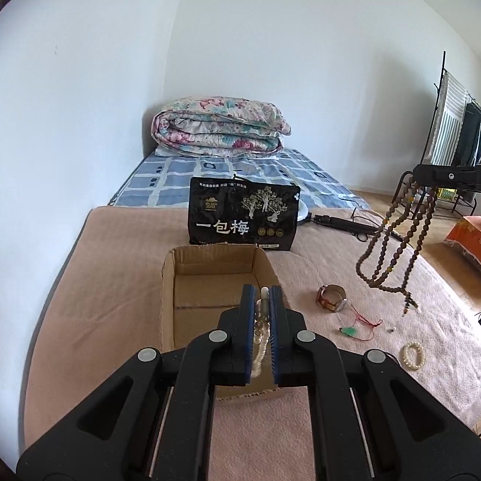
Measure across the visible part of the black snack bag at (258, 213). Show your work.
Physical span: about 23.4 cm
Edges: (188, 209), (297, 216)
Span in pixels = sqrt((297 - 188)^2 + (216 - 209)^2) = 109 px
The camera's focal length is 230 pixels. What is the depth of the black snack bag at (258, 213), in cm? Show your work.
Depth = focal length * physical span / span in pixels = 230 * 23.4 / 109 = 49.4 cm
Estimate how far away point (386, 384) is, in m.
0.052
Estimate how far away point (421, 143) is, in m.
1.894
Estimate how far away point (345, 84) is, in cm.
147.4
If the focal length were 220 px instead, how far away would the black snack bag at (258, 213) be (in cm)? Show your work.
Depth = focal length * physical span / span in pixels = 220 * 23.4 / 109 = 47.2 cm
